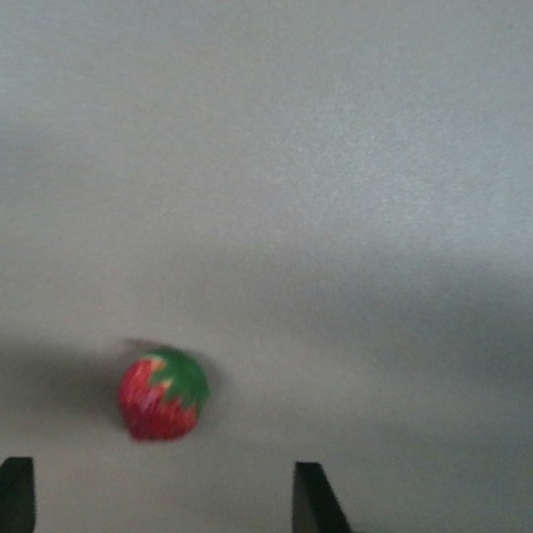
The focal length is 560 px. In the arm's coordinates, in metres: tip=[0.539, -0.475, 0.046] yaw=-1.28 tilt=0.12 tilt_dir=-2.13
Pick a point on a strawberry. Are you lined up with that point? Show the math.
Strawberry: pixel (163, 392)
Spot straight below the gripper: (161, 451)
Gap right in the image ~ 0.001 m
Gap up in the image ~ 0.024 m
Image right, in the arm's axes = (cos(yaw), sin(yaw)) = (cos(-1.28), sin(-1.28)) = (0.287, -0.958)
Image up, in the arm's axes = (-sin(yaw), cos(yaw)) = (0.958, 0.287)
Move = gap right * image right + gap up * image up = 0.001 * (0.287, -0.958) + 0.024 * (0.958, 0.287) = (0.023, 0.006) m
Target = tip + move = (0.539, -0.475) + (0.023, 0.006) = (0.562, -0.469) m
Length of the move = sqrt(0.023**2 + 0.006**2) = 0.024 m
Lined up (within 0.02 m)? 0.024 >= 0.02, so no
